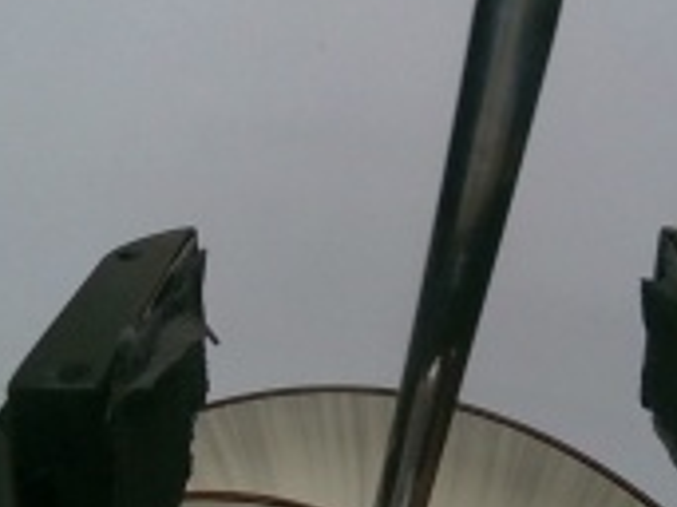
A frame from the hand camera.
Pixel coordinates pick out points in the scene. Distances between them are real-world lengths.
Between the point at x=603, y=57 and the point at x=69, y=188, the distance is 16.9 cm.
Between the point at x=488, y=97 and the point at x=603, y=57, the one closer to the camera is the point at x=488, y=97.
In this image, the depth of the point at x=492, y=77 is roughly 9.9 cm.
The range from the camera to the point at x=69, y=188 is 26.4 cm.
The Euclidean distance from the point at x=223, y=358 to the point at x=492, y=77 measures 14.3 cm.
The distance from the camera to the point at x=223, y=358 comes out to 22.5 cm.
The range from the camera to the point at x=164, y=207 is 25.5 cm.
